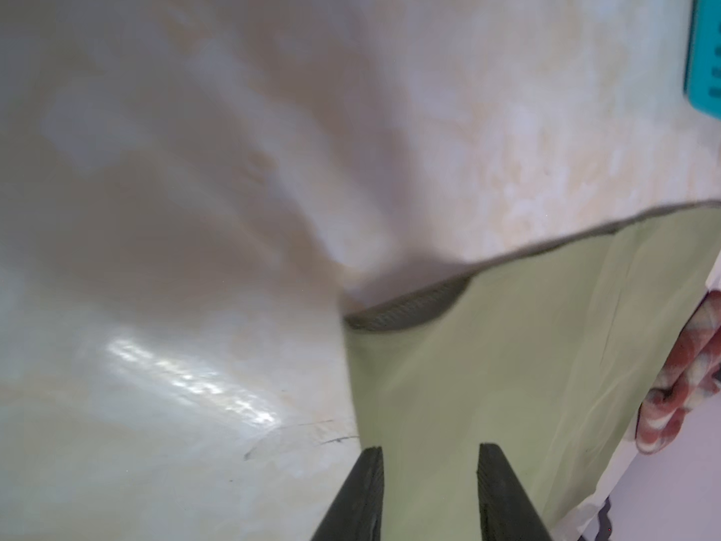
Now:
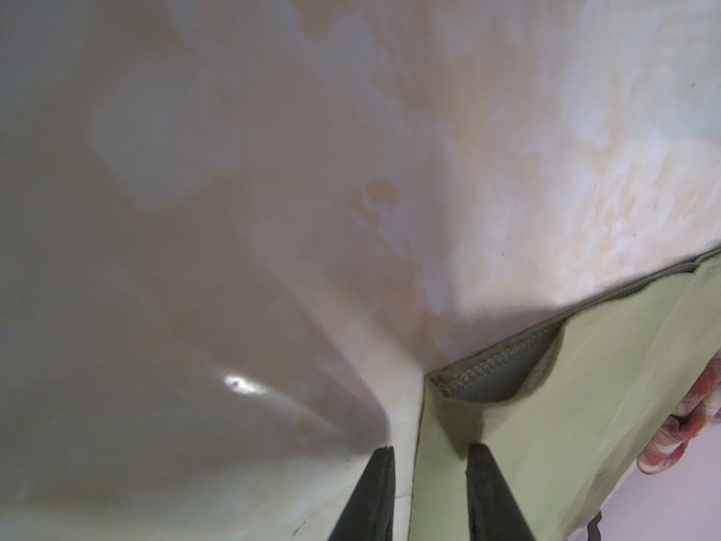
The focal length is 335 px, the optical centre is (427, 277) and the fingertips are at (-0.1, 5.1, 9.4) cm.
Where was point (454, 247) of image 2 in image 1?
[340, 205]
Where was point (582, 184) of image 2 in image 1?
[455, 153]
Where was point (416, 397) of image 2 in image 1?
[338, 338]
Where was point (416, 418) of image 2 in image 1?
[343, 358]
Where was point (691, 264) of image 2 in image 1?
[613, 227]
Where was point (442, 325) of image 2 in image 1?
[348, 273]
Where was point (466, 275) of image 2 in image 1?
[360, 230]
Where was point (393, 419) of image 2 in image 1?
[320, 356]
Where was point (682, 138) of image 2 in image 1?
[554, 113]
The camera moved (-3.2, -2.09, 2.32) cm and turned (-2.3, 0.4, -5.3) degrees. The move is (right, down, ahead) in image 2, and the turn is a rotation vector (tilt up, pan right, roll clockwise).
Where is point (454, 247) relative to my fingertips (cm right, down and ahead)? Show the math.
Match in image 1: (340, 205)
Lens distortion: small
With the camera's turn undone = (340, 205) rotated by (2.3, -0.4, 5.3) degrees = (344, 183)
Shift in x = 344 − 454 = -110 px
Pixels from centre = 344 − 427 = -83 px
Depth = (focal length × move right − pixels from centre × move ahead) ÷ shift = (335 × (-3.2) − (-83) × 2.32) ÷ (-110) = (-1072 − (-192.56)) ÷ (-110) = -879.44 ÷ (-110) = 8.0 cm
Right of the camera = (x − centre x) × depth ÷ focal length = (454 − 427) × 8.0 ÷ 335 = 0.6 cm
Down from the camera = (y − centre y) × depth ÷ focal length = (247 − 277) × 8.0 ÷ 335 = -0.7 cm
Offset = (right, down, depth) − fingertips = (0.6, -0.7, 8.0) − (-0.1, 5.1, 9.4) = (0.7, -5.8, -1.4) cm
Between the fingers? no
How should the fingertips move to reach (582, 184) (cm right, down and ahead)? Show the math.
Match in image 1: (455, 153)
Lens distortion: small
With the camera's turn undone = (455, 153) rotated by (2.3, -0.4, 5.3) degrees = (465, 141)
Shift in x = 465 − 582 = -117 px
Pixels from centre = 465 − 427 = 38 px
Depth = (focal length × move right − pixels from centre × move ahead) ÷ shift = (335 × (-3.2) − 38 × 2.32) ÷ (-117) = (-1072 − 88.16) ÷ (-117) = -1160.16 ÷ (-117) = 9.9 cm
Right of the camera ≈ 4.6 cm
Down from the camera ≈ -2.6 cm
Offset = (right, down, depth) − fingertips = (4.6, -2.6, 9.9) − (-0.1, 5.1, 9.4) = (4.7, -7.7, 0.5) cm
Between the fingers? no
